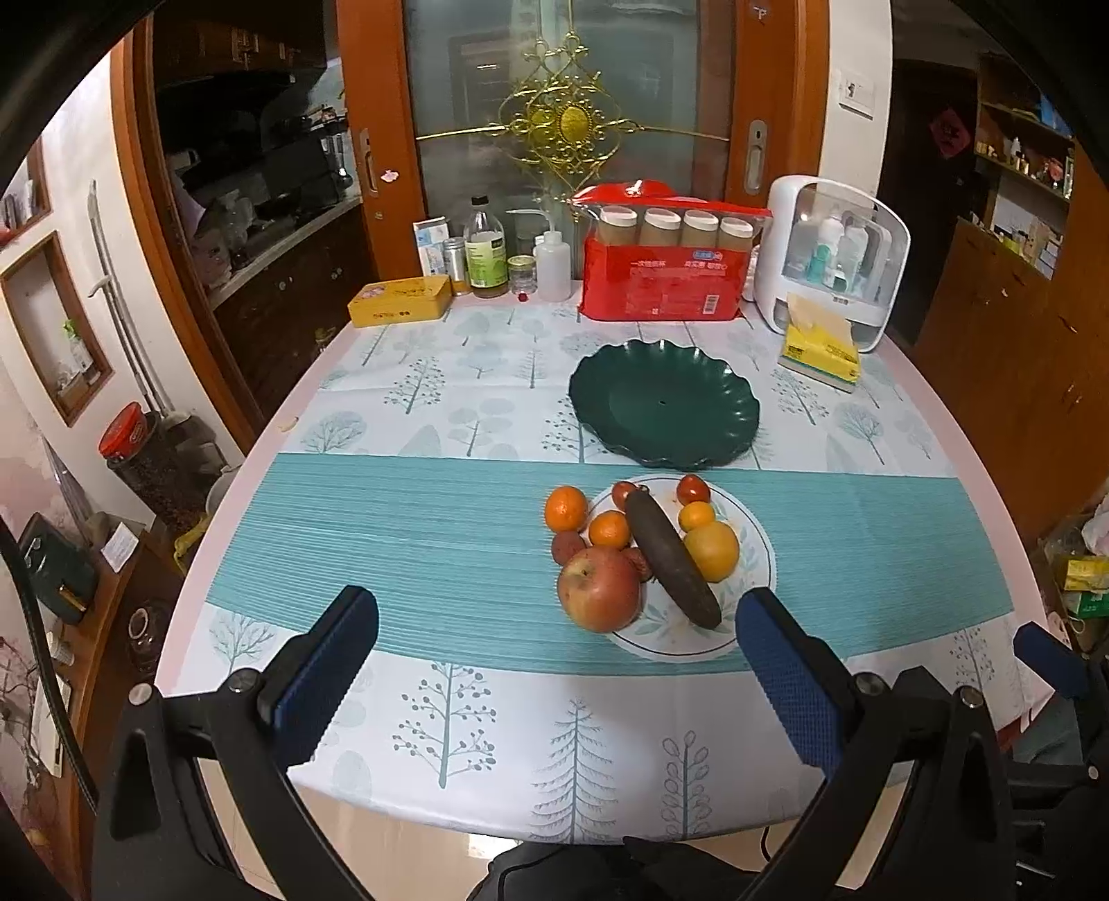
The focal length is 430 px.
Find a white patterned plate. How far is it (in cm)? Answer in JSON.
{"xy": [755, 547], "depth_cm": 38.6}
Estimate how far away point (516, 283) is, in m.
0.748
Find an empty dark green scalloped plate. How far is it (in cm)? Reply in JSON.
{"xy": [665, 402], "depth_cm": 52.3}
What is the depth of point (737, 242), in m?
0.564
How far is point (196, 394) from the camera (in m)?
1.030
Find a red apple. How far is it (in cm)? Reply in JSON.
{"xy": [597, 590], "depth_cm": 30.8}
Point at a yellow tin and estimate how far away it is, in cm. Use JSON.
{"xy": [398, 299], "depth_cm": 68.1}
